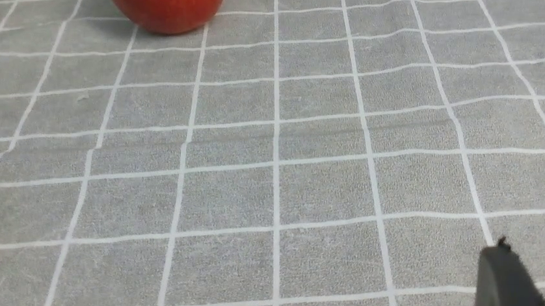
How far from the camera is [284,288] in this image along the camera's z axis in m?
0.252

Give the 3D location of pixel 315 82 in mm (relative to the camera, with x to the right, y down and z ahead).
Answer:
(26, -43, 355)

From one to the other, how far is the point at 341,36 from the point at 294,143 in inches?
4.36

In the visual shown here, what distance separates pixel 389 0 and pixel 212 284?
25.4cm

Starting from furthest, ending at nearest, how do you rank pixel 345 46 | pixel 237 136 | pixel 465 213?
pixel 345 46
pixel 237 136
pixel 465 213

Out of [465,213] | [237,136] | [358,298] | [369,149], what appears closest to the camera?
[358,298]

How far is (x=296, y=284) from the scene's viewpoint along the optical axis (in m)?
0.253

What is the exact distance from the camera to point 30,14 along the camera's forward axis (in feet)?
1.451

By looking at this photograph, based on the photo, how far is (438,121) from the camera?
319mm

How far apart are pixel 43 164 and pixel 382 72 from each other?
198mm

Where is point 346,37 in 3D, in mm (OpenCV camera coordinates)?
(49, -77, 387)

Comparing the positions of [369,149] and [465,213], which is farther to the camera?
[369,149]

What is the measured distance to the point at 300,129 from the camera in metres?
0.327

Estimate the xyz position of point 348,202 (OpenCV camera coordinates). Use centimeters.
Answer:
(3.7, 2.4, 28.3)

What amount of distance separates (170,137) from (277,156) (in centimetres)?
6.5

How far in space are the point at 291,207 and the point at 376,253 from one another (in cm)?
4.8

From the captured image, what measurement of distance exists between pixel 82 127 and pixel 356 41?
6.94 inches

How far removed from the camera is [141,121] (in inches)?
13.50

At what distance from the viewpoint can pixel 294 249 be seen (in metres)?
0.267

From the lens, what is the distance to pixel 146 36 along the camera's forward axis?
407 mm

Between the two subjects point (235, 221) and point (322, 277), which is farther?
point (235, 221)

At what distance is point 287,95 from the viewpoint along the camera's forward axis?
1.144ft
